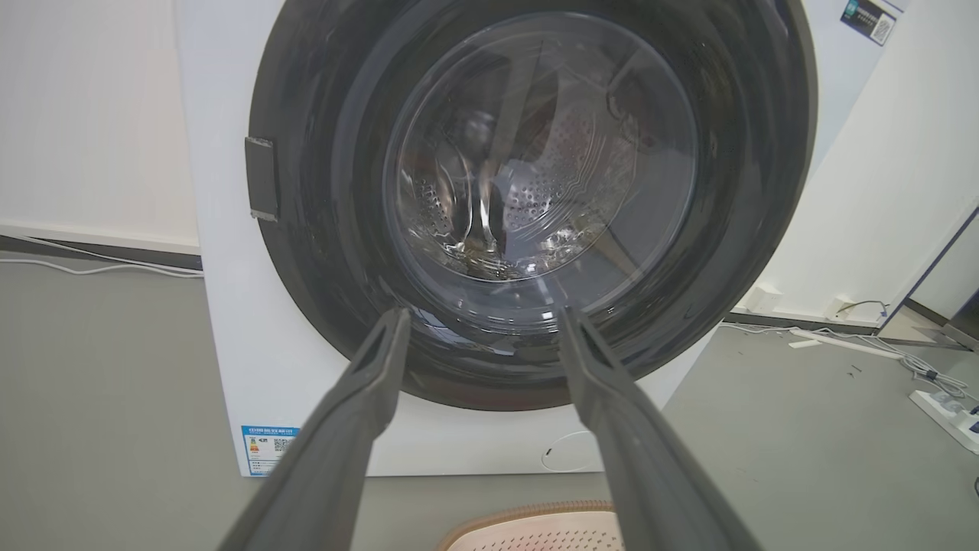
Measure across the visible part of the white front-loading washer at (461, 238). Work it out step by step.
True size ≈ 54.0 cm
Endpoints: (200, 238), (780, 238)
Size in the image = 780 − 200 = 580 px
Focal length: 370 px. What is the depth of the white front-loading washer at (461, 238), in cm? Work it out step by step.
Distance = focal length × true size / size in the image = 370 × 54.0 / 580 = 34.4 cm
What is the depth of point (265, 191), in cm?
27.1
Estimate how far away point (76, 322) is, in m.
0.713
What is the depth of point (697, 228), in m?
0.375
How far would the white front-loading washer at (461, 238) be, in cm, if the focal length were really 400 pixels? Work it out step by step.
Distance = focal length × true size / size in the image = 400 × 54.0 / 580 = 37.2 cm
